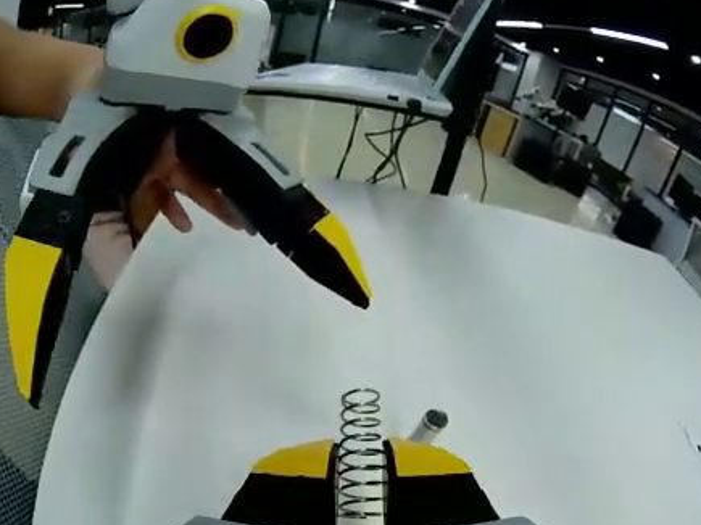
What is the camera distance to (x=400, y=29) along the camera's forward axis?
4.445 m

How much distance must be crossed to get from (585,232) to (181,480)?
0.785m

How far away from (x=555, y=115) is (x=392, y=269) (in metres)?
5.316

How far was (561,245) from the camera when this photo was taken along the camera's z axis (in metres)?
0.504

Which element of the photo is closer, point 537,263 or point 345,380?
point 345,380

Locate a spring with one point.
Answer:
(363, 421)

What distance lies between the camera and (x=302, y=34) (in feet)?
14.804

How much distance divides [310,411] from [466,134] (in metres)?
0.540

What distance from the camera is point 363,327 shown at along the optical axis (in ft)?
0.855

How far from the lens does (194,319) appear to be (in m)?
0.231

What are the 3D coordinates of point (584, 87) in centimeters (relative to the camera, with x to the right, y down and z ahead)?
(397.5, -312.1, 428.3)

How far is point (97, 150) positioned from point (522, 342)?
0.338 m

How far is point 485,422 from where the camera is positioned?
20.5 cm

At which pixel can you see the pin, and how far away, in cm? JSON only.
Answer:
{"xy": [431, 424], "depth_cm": 13.9}

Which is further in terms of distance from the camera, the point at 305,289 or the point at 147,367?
the point at 305,289

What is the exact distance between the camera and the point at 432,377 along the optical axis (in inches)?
9.11

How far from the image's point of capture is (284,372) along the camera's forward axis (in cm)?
21.1

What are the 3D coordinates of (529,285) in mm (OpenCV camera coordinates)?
(213, 24, 366)

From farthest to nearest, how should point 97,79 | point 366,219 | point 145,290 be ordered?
point 366,219
point 145,290
point 97,79
